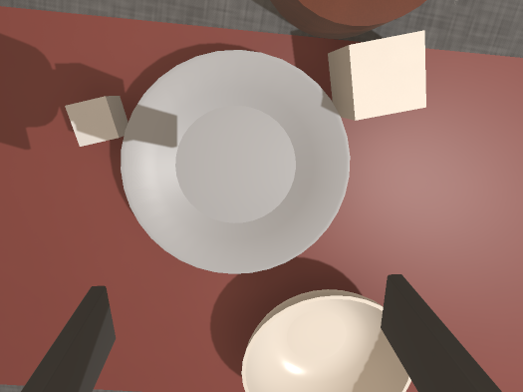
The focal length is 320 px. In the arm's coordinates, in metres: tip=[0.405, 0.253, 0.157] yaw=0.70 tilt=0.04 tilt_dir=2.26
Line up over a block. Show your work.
Block: at (379, 76)
Where the gripper would land: (239, 186)
Error right in the image ≈ 0.088 m
Error up in the image ≈ 0.078 m
Image right, in the arm's axes = (cos(yaw), sin(yaw)) = (cos(0.70), sin(0.70)) = (0.765, 0.644)
Image up, in the arm's axes = (-sin(yaw), cos(yaw)) = (-0.644, 0.765)
Move = error right · image right + error up · image up = 0.088 · (0.765, 0.644) + 0.078 · (-0.644, 0.765) = (0.017, 0.116) m
Target = tip + move = (0.405, 0.253) + (0.017, 0.116) = (0.422, 0.369) m
Length of the move = √(0.017² + 0.116²) = 0.117 m
Lined up before the move (within 0.02 m)? 0.117 ≥ 0.02, so no
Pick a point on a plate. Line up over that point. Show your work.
Plate: at (235, 162)
Where the gripper would land: (239, 186)
Error right in the image ≈ -0.002 m
Error up in the image ≈ 0.020 m
Image right, in the arm's axes = (cos(yaw), sin(yaw)) = (cos(0.70), sin(0.70)) = (0.765, 0.644)
Image up, in the arm's axes = (-sin(yaw), cos(yaw)) = (-0.644, 0.765)
Move = error right · image right + error up · image up = -0.002 · (0.765, 0.644) + 0.020 · (-0.644, 0.765) = (-0.014, 0.014) m
Target = tip + move = (0.405, 0.253) + (-0.014, 0.014) = (0.391, 0.267) m
Length of the move = √((-0.014)² + 0.014²) = 0.01980 m
Lined up before the move (within 0.02 m)? 0.01980 < 0.02, so yes
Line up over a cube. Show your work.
Cube: at (98, 120)
Where the gripper would land: (239, 186)
Error right in the image ≈ -0.093 m
Error up in the image ≈ 0.057 m
Image right, in the arm's axes = (cos(yaw), sin(yaw)) = (cos(0.70), sin(0.70)) = (0.765, 0.644)
Image up, in the arm's axes = (-sin(yaw), cos(yaw)) = (-0.644, 0.765)
Move = error right · image right + error up · image up = -0.093 · (0.765, 0.644) + 0.057 · (-0.644, 0.765) = (-0.108, -0.016) m
Target = tip + move = (0.405, 0.253) + (-0.108, -0.016) = (0.297, 0.237) m
Length of the move = √((-0.108)² + (-0.016)²) = 0.109 m
Lined up before the move (within 0.02 m)? 0.109 ≥ 0.02, so no
